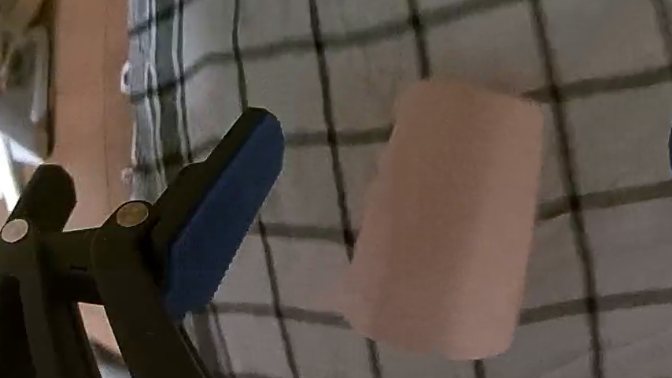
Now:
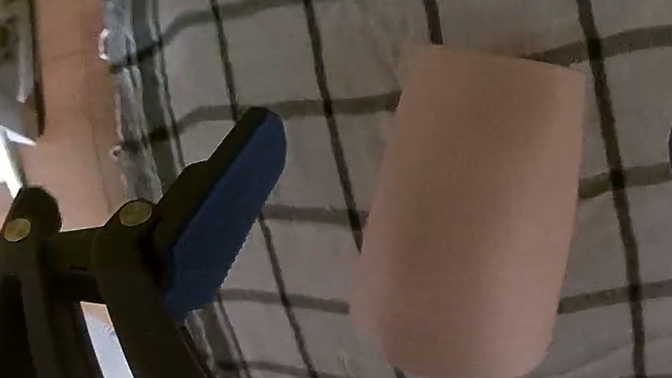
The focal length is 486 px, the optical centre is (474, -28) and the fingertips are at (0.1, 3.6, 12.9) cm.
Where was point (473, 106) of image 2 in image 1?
[452, 126]
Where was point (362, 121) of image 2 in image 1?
[360, 152]
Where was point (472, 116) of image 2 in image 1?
[451, 134]
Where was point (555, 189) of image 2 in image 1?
[522, 203]
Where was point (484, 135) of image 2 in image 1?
[459, 149]
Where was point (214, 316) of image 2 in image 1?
[208, 329]
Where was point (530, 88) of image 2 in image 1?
[504, 118]
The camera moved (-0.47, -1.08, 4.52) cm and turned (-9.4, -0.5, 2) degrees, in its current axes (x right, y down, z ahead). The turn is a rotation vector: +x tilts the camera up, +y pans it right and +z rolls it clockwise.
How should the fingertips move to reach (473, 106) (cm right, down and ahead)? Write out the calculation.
Match in image 1: (452, 126)
Lens distortion: small
Corrected for the turn = (452, 126) rotated by (9.4, 0.5, -2) degrees = (461, 42)
Parallax in y = 42 - 106 = -64 px
Pixels from centre = 42 - (-28) = 70 px
Depth = (focal length * move down - pixels from centre * move ahead) / parallax = (486 * (-1.08) - 70 * 4.52) / (-64) = (-524.88 - 316.4) / (-64) = -841.28 / (-64) = 13.1 cm
Right of the camera = (x - centre x) * depth / focal length = (473 - 474) * 13.1 / 486 = 0.0 cm
Down from the camera = (y - centre y) * depth / focal length = (106 - (-28)) * 13.1 / 486 = 3.6 cm
Offset = (right, down, depth) - fingertips = (0.0, 3.6, 13.1) - (0.1, 3.6, 12.9) = (-0.1, 0.0, 0.2) cm
Between the fingers? yes
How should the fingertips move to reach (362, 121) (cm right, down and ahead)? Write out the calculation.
Match in image 1: (360, 152)
Lens distortion: too large to triangulate
Estimated depth: about 20.4 cm
Right of the camera: about -5.0 cm
Down from the camera: about 6.6 cm
Offset = (right, down, depth) - fingertips = (-5.0, 6.6, 20.4) - (0.1, 3.6, 12.9) = (-5.1, 3.0, 7.5) cm
Between the fingers? no
